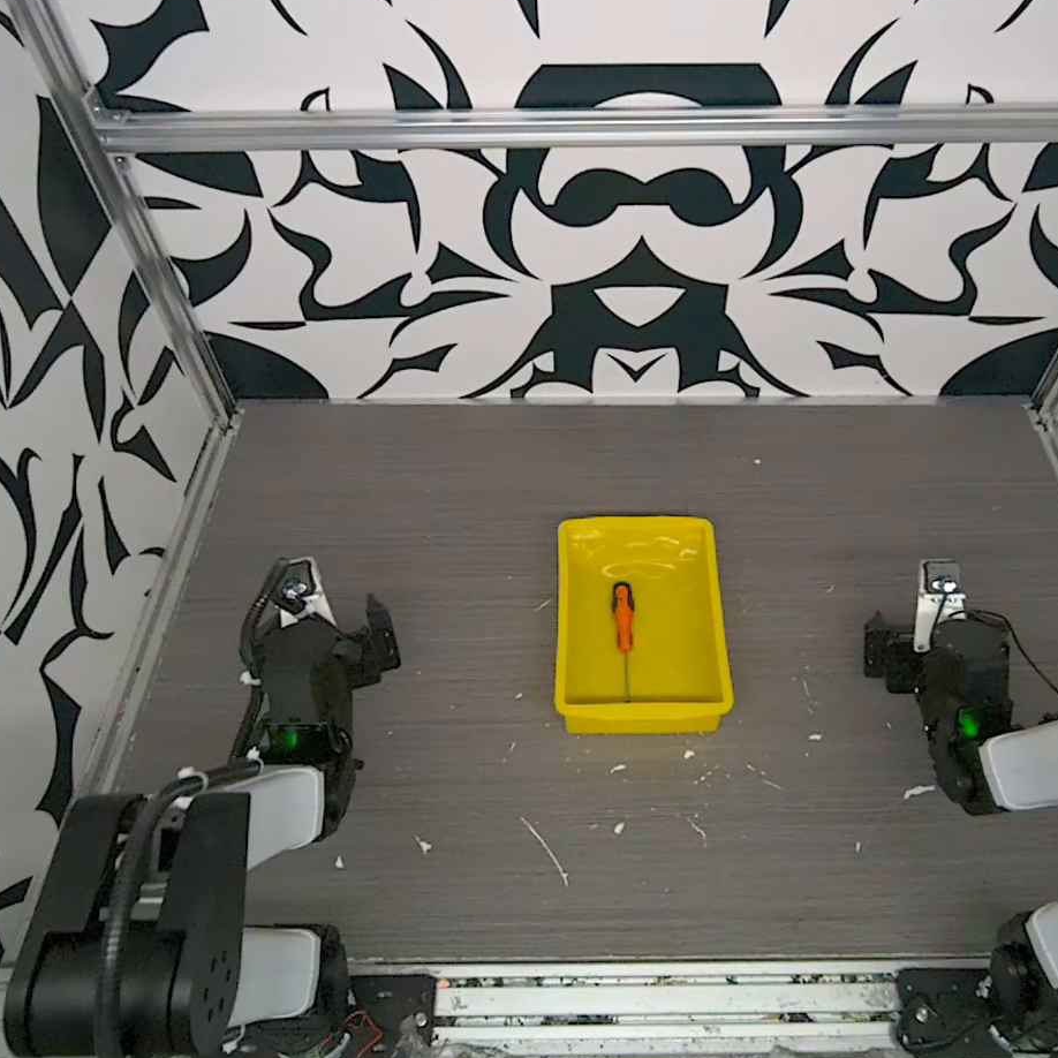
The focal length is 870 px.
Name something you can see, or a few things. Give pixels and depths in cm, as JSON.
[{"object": "orange black screwdriver", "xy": [622, 597], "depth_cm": 100.5}, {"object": "yellow plastic bin", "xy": [678, 684], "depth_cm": 96.7}, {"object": "aluminium top crossbar", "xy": [322, 129], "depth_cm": 95.6}]
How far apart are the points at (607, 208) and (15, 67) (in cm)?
62.3
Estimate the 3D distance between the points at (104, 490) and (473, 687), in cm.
48.4
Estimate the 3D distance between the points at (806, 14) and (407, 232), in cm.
51.1
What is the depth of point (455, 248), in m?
1.09
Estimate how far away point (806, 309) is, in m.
1.17
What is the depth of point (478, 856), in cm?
84.9
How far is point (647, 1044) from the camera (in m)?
0.74
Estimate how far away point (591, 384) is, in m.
1.27
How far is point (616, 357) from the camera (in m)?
1.23
